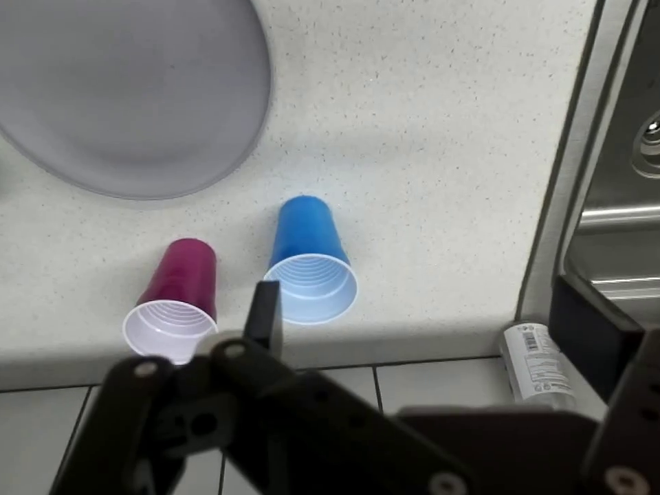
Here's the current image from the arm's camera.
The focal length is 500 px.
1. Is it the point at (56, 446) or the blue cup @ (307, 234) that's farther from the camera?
The point at (56, 446)
